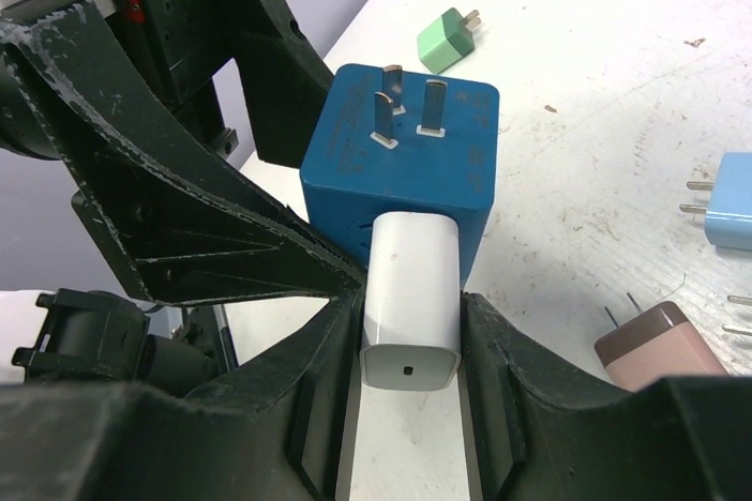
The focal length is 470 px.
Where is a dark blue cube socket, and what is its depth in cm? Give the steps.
Pixel: (430, 177)
Edges: (306, 153), (494, 187)
Size in the image = √((494 − 306)² + (187 − 153)²) = 191 px
True size ≈ 5.9 cm
Distance = focal length × true size / size in the image = 470 × 5.9 / 191 = 14.5 cm
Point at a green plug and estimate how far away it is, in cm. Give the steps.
Pixel: (446, 43)
Edges: (421, 59), (478, 16)
Size in the image = √((478 − 421)² + (59 − 16)²) = 71 px
True size ≈ 6.3 cm
Distance = focal length × true size / size in the image = 470 × 6.3 / 71 = 41.7 cm
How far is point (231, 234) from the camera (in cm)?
15.6
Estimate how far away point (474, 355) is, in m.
0.106
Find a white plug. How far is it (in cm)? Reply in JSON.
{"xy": [410, 335], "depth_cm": 11.8}
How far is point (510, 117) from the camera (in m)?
0.349
